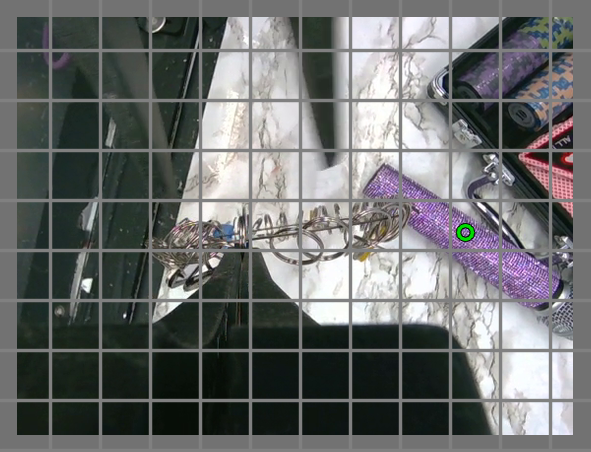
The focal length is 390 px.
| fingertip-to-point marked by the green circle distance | 27.2 centimetres |
